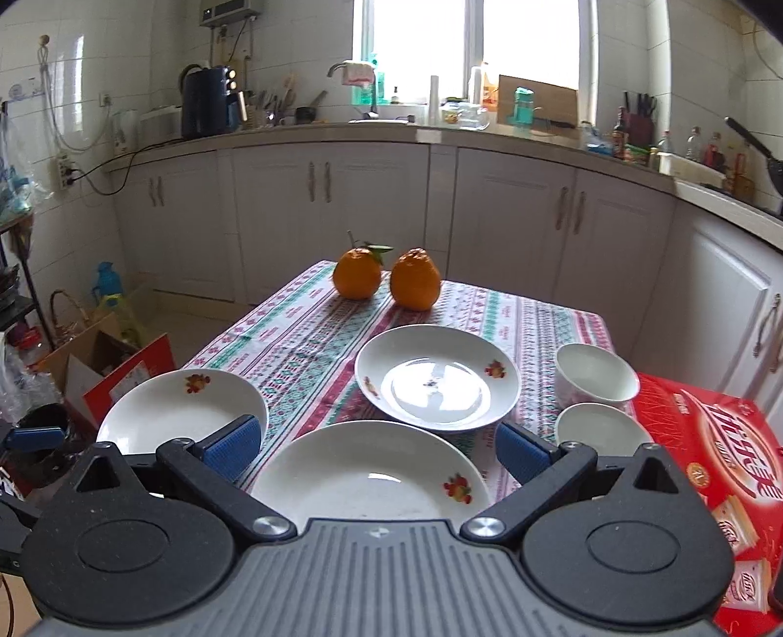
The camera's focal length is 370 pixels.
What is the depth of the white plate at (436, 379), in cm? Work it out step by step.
True size ≈ 17.8 cm
Opposite edges: (355, 365), (519, 392)
Size in the image = √((519 - 355)² + (392 - 365)²) = 166 px
Depth = focal length × true size / size in the image = 370 × 17.8 / 166 = 39.7 cm
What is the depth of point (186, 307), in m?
1.628
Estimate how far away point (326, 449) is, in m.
0.302
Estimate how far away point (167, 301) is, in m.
1.646
